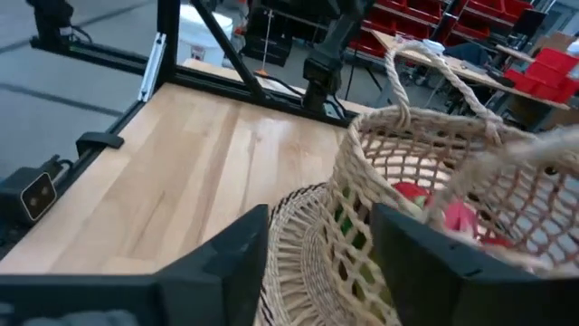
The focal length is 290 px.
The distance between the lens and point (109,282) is 0.035 metres.
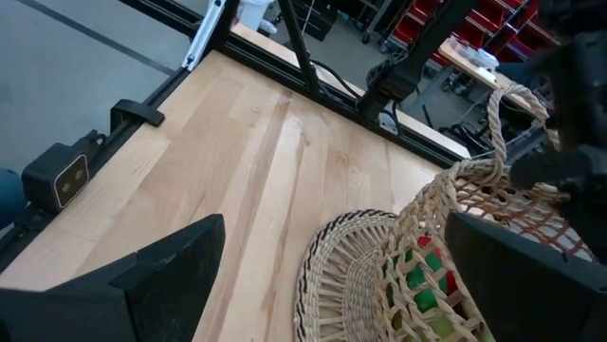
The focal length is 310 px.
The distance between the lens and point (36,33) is 1.507 metres.
